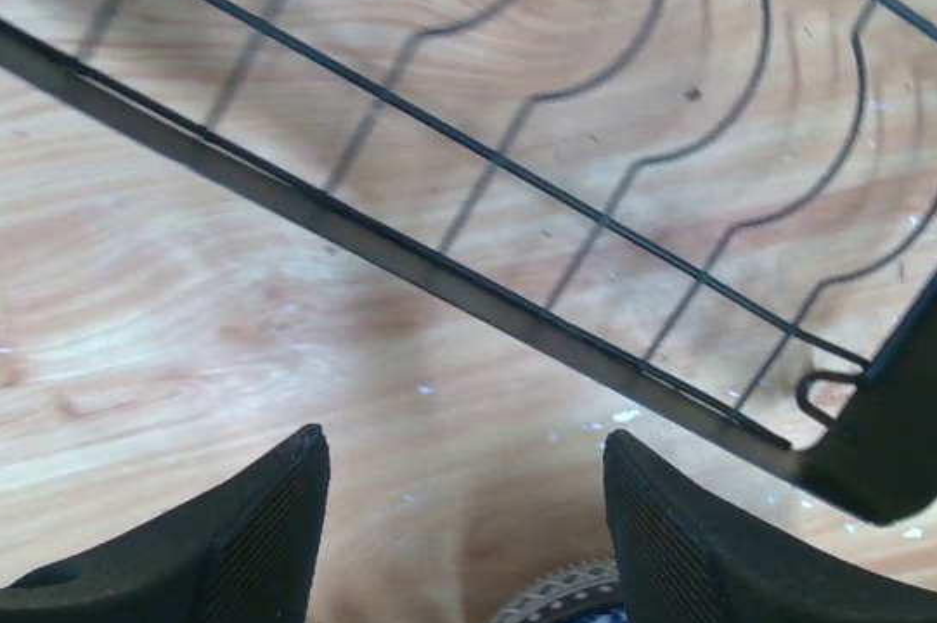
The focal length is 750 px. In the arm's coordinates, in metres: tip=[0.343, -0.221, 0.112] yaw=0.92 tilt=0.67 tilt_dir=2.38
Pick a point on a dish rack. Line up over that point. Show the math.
Dish rack: pixel (901, 395)
Spot straight below the gripper: (443, 339)
Gap right in the image ~ 0.128 m
Gap up in the image ~ -0.007 m
Image right, in the arm's axes = (cos(yaw), sin(yaw)) = (cos(0.92), sin(0.92)) = (0.606, 0.796)
Image up, in the arm's axes = (-sin(yaw), cos(yaw)) = (-0.796, 0.606)
Move = gap right * image right + gap up * image up = 0.128 * (0.606, 0.796) + (-0.007) * (-0.796, 0.606) = (0.083, 0.098) m
Target = tip + move = (0.343, -0.221) + (0.083, 0.098) = (0.426, -0.123) m
Distance to move = sqrt(0.083**2 + 0.098**2) = 0.128 m
Lined up before the move (within 0.02 m)? 0.128 >= 0.02, so no
